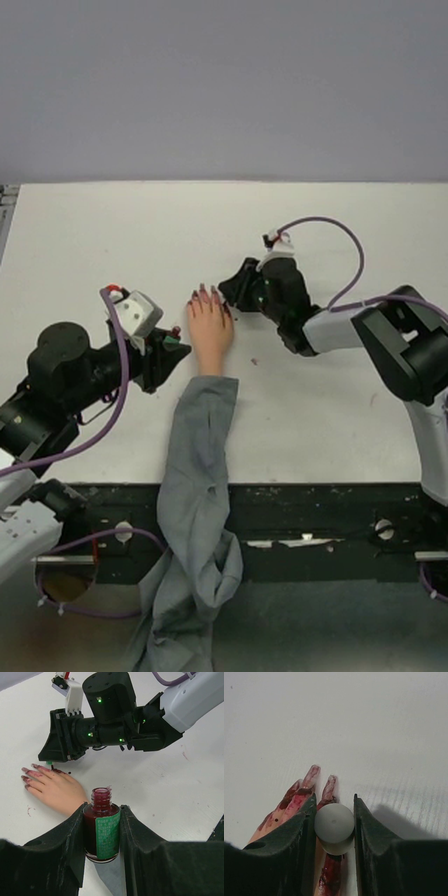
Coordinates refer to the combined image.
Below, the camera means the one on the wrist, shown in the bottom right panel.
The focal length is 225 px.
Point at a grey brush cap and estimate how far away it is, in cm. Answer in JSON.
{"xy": [334, 827], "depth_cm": 12.1}
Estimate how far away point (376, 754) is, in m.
0.172
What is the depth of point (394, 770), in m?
0.161
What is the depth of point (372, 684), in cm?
19.1
